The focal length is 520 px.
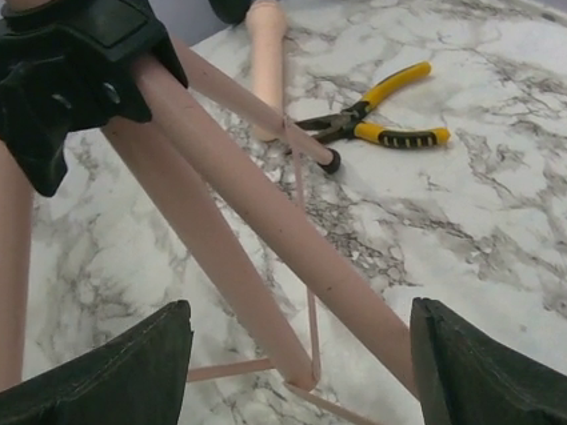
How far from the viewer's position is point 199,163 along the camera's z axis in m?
0.14

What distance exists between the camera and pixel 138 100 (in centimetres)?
13.3

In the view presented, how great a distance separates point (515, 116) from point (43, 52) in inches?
15.64

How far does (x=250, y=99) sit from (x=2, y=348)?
15.7 centimetres

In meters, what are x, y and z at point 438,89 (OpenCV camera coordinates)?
(0.146, -0.116, 0.492)

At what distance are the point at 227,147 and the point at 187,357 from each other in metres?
0.06

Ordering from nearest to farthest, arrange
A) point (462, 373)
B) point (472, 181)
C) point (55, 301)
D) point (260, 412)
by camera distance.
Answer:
point (462, 373) → point (260, 412) → point (472, 181) → point (55, 301)

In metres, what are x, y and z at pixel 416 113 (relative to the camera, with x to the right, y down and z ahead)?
(0.123, -0.090, 0.478)

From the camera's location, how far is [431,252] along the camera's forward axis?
36.8 cm

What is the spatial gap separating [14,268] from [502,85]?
0.43 metres

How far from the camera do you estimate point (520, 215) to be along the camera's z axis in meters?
0.36

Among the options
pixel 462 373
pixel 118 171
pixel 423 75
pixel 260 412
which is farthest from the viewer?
pixel 118 171

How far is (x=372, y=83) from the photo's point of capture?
53.3 cm

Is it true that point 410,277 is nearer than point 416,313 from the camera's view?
No

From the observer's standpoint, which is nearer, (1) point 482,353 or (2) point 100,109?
(1) point 482,353

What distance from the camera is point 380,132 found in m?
0.45

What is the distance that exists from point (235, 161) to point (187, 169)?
0.134ft

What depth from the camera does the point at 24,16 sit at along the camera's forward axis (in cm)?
13.1

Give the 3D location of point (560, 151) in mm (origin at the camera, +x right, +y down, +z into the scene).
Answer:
(215, -48, 392)

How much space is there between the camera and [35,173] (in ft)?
0.45

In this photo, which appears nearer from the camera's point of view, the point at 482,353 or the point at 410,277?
the point at 482,353

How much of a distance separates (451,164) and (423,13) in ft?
0.85

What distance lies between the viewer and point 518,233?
35.4cm
